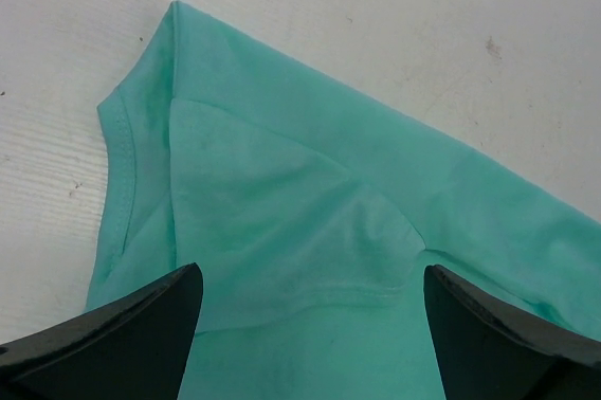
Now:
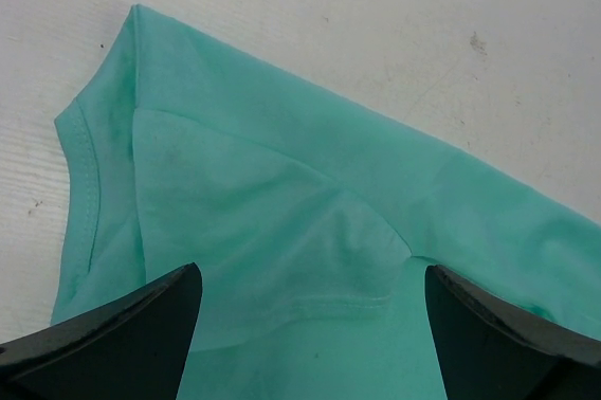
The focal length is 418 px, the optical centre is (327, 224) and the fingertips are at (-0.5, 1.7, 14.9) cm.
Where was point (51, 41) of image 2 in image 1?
[95, 34]
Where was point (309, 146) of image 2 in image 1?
[332, 140]
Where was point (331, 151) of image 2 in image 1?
[352, 146]
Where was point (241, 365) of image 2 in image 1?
[263, 345]
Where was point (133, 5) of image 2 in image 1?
[173, 1]
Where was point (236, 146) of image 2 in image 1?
[264, 137]
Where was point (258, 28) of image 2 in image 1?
[287, 26]
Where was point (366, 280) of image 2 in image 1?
[382, 271]
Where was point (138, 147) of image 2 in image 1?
[174, 135]
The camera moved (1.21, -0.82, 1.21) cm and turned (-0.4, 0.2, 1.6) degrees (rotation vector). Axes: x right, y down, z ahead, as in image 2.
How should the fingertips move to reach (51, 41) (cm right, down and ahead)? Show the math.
In image 1: (95, 34)
Lens distortion: small
Corrected for the turn = (95, 34) rotated by (0.4, -0.2, -1.6) degrees = (87, 37)
Parallax in x = 87 - 51 = 36 px
Pixels from centre = 87 - 327 = -240 px
Depth = (focal length * move right - pixels from centre * move ahead) / parallax = (418 * 1.21 - (-240) * 1.21) / 36 = (505.78 - (-290.4)) / 36 = 796.18 / 36 = 22.1 cm
Right of the camera ~ -14.9 cm
Down from the camera ~ -9.8 cm
Offset = (right, down, depth) - fingertips = (-14.9, -9.8, 22.1) - (-0.5, 1.7, 14.9) = (-14.4, -11.5, 7.2) cm
If I closed now, would that point be between the fingertips? no
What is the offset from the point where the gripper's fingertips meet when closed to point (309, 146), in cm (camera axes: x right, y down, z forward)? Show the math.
In image 1: (332, 140)
Lens distortion: small
Corrected for the turn = (332, 140) rotated by (0.4, -0.2, -1.6) degrees = (328, 137)
Parallax in x = 328 - 309 = 19 px
Pixels from centre = 328 - 327 = 1 px
Depth = (focal length * move right - pixels from centre * move ahead) / parallax = (418 * 1.21 - 1 * 1.21) / 19 = (505.78 - 1.21) / 19 = 504.57 / 19 = 26.6 cm
Right of the camera = (x - centre x) * depth / focal length = (309 - 327) * 26.6 / 418 = -1.1 cm
Down from the camera = (y - centre y) * depth / focal length = (146 - 224) * 26.6 / 418 = -5.0 cm
Offset = (right, down, depth) - fingertips = (-1.1, -5.0, 26.6) - (-0.5, 1.7, 14.9) = (-0.6, -6.7, 11.7) cm
If I closed now, would that point be between the fingertips? no
